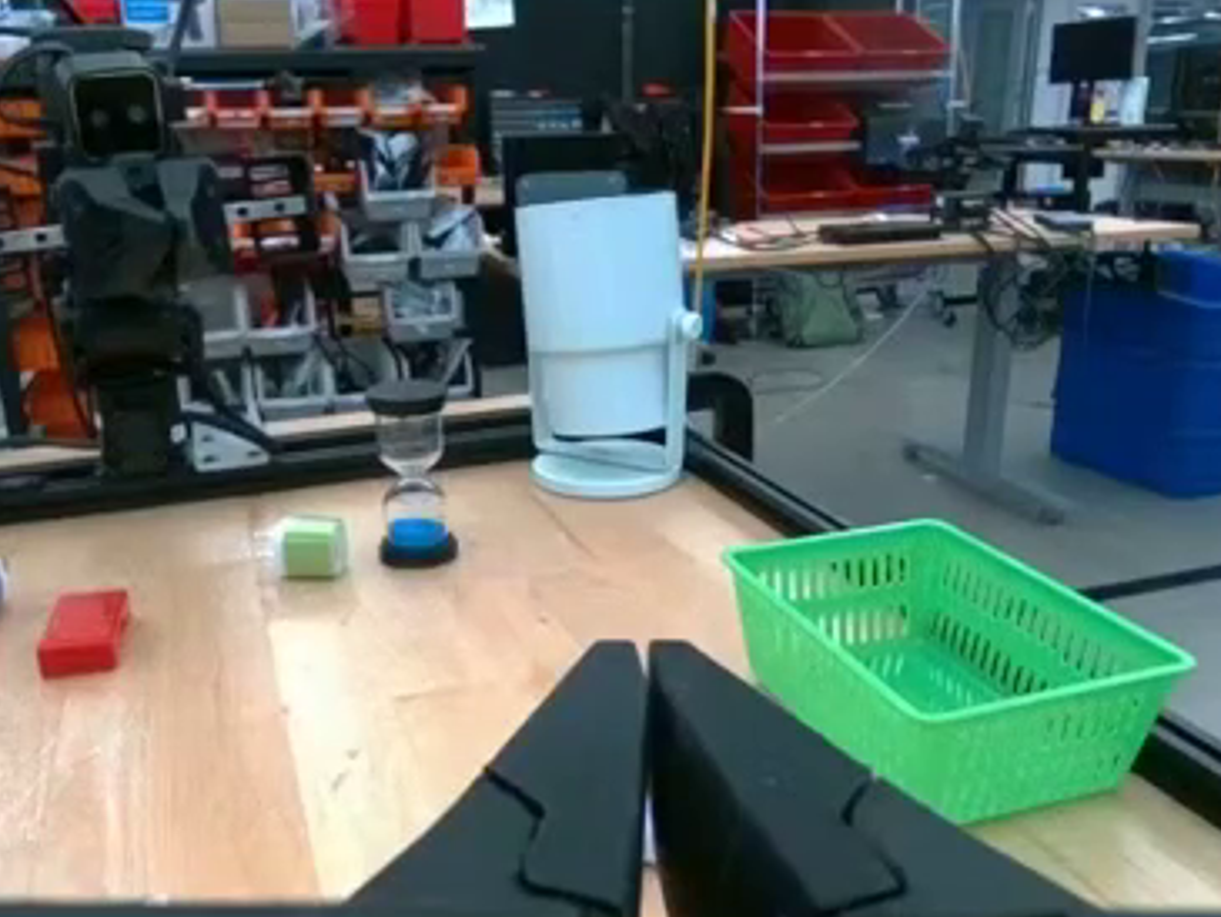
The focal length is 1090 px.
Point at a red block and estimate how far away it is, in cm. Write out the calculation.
Pixel: (85, 627)
Edges: (42, 638), (122, 629)
Apparent size = sqrt((122 - 42)^2 + (638 - 629)^2) = 81 px
Real size: about 3.7 cm
Distance = focal length * real size / apparent size = 1090 * 3.7 / 81 = 49.8 cm
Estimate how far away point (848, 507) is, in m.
2.804
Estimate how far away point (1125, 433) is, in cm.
288.4
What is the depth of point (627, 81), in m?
3.832
